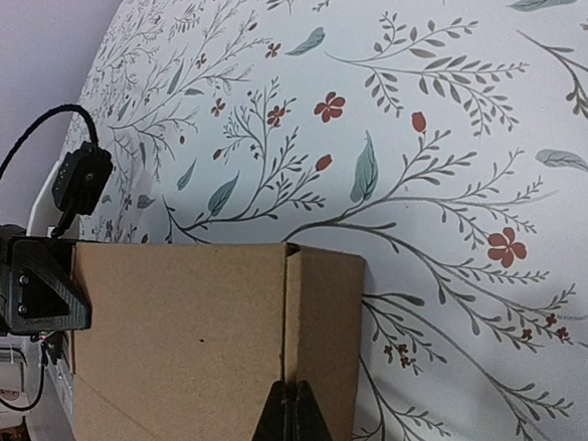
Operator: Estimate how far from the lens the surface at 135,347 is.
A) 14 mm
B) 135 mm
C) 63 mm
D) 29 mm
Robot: B
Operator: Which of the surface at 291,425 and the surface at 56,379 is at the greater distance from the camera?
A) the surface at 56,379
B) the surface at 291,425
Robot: A
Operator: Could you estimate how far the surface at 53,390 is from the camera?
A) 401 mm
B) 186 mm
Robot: A
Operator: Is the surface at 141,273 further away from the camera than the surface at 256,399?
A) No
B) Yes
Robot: B
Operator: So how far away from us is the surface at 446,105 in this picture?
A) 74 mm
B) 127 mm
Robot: B
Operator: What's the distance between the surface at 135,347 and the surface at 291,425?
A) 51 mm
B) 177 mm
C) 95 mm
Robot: C
